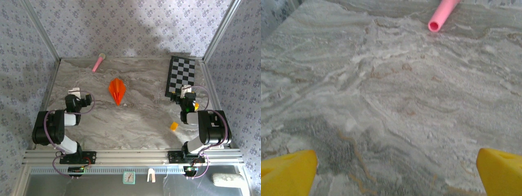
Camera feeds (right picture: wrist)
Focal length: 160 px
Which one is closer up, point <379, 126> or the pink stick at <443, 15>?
point <379, 126>

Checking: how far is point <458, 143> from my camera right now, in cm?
15.7 centimetres

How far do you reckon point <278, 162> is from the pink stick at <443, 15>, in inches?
11.9 inches

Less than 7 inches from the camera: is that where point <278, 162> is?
yep

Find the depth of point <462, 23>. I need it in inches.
11.8 inches

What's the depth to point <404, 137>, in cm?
16.0 centimetres

